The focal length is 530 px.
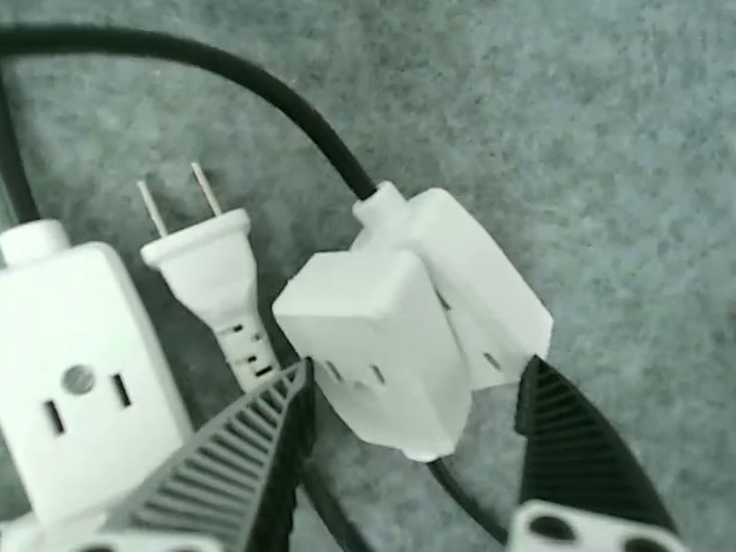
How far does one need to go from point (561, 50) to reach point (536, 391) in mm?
103

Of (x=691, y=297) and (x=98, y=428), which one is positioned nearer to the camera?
(x=98, y=428)

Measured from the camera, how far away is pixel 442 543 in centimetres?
15.2

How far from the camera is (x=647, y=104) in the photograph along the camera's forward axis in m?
0.165

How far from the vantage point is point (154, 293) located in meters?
0.123

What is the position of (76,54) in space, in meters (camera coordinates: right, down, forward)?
(-0.063, -0.048, 0.116)

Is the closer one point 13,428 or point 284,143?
point 13,428

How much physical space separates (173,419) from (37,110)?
7.1 cm

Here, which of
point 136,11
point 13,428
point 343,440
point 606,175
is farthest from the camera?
point 606,175

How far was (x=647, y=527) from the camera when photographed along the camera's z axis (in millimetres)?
73

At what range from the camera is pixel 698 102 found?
172 mm

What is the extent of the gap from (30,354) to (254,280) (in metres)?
0.045

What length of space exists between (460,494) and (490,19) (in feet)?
0.436

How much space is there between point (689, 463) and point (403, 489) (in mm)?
104

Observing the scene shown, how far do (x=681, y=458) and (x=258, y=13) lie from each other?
0.187 m

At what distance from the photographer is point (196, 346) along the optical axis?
127 mm

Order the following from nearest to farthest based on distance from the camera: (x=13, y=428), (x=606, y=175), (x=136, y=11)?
(x=13, y=428)
(x=136, y=11)
(x=606, y=175)

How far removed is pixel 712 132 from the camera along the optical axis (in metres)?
0.174

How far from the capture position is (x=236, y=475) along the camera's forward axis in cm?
8.5

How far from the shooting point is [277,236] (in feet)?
0.432

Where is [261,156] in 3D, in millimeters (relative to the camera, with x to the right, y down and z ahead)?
(-26, -29, 129)

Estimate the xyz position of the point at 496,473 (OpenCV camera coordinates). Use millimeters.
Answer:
(38, 58, 156)

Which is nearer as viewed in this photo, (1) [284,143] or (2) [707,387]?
(1) [284,143]
